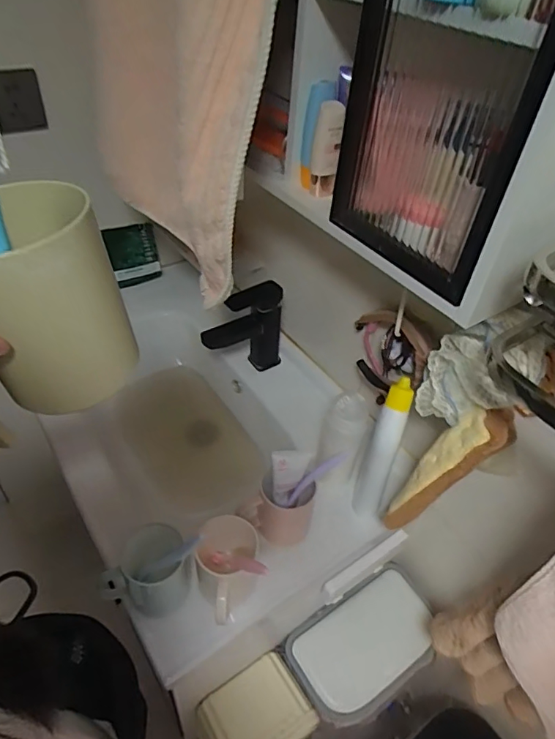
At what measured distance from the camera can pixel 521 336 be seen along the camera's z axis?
46.9 cm

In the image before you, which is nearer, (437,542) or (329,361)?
(437,542)

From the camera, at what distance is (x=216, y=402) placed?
3.151 feet

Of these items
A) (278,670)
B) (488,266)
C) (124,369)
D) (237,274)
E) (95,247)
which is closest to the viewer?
(95,247)

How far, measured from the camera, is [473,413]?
0.553 metres

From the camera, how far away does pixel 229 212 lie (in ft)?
1.732

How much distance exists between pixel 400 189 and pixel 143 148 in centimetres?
48.8

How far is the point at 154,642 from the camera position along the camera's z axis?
608 mm

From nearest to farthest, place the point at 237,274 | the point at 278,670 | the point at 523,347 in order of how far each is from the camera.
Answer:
1. the point at 523,347
2. the point at 278,670
3. the point at 237,274

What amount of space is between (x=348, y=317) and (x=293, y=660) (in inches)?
23.68

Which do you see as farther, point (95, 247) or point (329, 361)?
point (329, 361)

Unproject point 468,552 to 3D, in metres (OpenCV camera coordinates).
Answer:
(0.324, 0.309, 0.836)

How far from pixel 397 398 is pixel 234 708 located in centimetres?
55.1

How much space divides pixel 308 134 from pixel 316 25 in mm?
113

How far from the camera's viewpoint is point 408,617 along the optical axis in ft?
2.744

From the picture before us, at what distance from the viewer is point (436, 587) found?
33.67 inches

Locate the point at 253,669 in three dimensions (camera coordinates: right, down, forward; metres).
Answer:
(-0.038, 0.483, 0.793)

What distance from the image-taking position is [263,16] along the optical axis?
1.448 ft

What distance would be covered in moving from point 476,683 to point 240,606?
354 millimetres

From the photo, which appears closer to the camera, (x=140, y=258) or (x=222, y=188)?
(x=222, y=188)

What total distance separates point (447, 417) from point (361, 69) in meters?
0.385

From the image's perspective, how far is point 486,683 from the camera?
671 millimetres

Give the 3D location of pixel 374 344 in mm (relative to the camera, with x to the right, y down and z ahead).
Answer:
(149, -39, 756)
